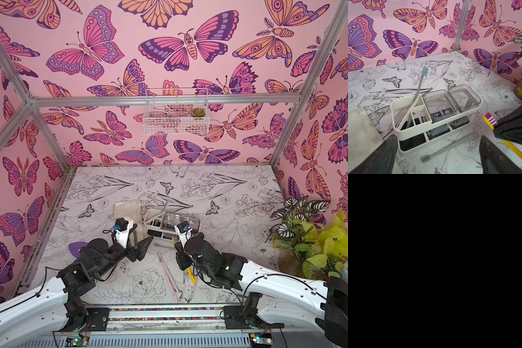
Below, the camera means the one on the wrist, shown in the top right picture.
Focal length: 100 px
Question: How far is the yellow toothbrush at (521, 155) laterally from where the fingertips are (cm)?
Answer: Right by 12.5 cm

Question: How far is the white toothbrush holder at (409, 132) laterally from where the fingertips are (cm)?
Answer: Left by 5.5 cm

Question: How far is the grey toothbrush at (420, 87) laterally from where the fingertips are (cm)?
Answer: Left by 4.4 cm

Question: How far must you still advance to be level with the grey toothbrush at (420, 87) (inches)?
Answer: 5.7 in

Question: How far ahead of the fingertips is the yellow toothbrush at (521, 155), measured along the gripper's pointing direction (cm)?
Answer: 2.4 cm

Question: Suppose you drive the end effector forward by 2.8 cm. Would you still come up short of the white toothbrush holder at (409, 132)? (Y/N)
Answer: Y

